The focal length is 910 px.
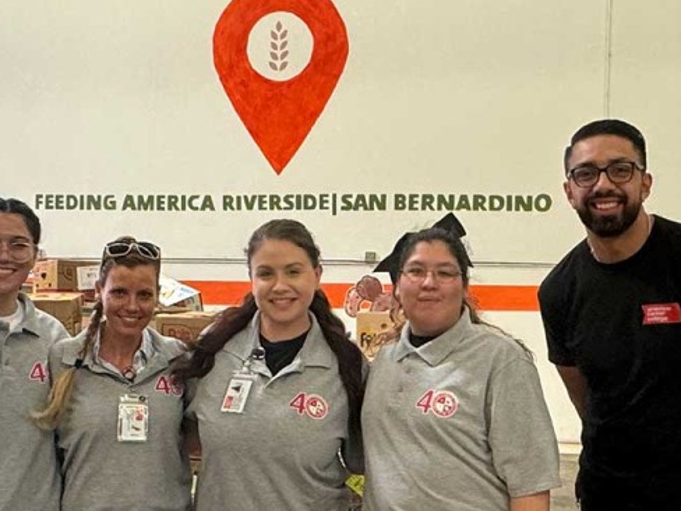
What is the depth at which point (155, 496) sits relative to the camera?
6.31 feet

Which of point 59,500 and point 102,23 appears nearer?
point 59,500

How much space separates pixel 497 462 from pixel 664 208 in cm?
539

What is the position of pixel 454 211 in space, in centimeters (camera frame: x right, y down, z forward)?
(85, -33, 686)

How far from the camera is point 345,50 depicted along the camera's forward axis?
6.98m

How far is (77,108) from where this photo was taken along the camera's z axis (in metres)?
7.36

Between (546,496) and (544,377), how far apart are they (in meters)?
5.15

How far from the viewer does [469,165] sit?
6.87m

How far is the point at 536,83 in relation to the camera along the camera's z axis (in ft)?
22.3

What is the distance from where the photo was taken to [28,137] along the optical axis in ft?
24.4

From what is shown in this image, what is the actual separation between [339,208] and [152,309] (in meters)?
5.08

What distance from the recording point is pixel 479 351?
184 centimetres

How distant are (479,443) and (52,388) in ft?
2.93

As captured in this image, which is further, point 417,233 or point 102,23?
point 102,23

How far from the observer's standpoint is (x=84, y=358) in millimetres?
1951

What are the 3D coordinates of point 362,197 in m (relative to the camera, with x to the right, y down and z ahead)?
(0.16, -0.45, 6.98)

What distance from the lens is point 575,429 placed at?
682 centimetres

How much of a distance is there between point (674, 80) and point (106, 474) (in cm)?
580

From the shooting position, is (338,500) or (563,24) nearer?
(338,500)

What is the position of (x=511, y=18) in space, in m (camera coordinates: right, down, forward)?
(1.28, -1.77, 6.80)

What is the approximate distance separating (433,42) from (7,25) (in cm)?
352
